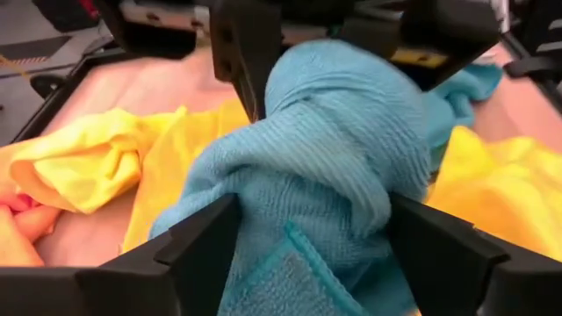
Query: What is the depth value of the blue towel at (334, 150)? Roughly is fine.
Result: 91 millimeters.
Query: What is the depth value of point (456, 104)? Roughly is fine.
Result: 309 millimeters.
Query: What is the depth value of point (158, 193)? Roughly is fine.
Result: 319 millimeters.
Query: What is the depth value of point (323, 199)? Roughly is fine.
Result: 97 millimeters.
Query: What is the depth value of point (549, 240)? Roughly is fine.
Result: 167 millimeters.
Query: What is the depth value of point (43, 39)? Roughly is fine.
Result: 3257 millimeters.
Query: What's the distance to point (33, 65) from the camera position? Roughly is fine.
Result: 2854 millimeters.
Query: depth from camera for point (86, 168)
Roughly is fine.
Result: 328 millimeters.
